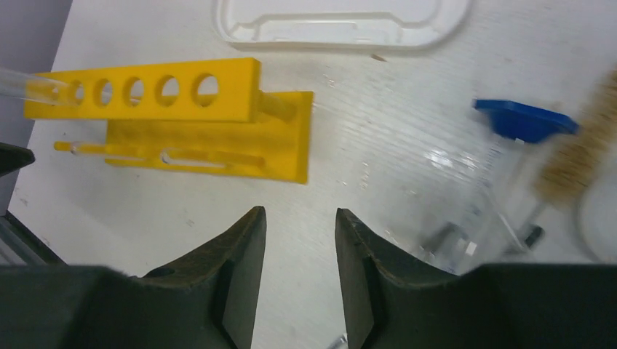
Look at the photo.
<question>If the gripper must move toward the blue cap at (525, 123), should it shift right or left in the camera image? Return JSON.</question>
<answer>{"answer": "right"}</answer>
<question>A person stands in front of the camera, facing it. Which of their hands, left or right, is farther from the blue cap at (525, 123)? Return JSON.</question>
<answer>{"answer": "right"}</answer>
